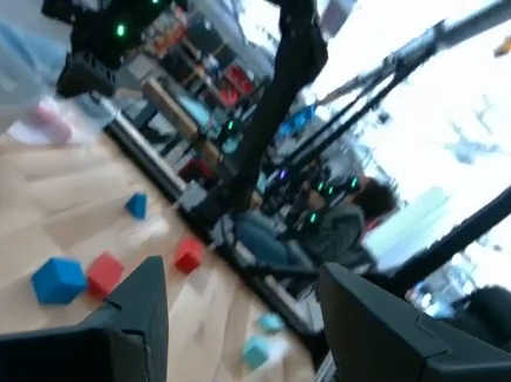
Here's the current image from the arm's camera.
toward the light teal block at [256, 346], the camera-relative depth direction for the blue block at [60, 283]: farther
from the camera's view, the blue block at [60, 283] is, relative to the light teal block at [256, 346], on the left.
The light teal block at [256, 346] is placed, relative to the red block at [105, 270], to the right in this shot.
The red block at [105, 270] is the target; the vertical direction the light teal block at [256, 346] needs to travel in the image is up.
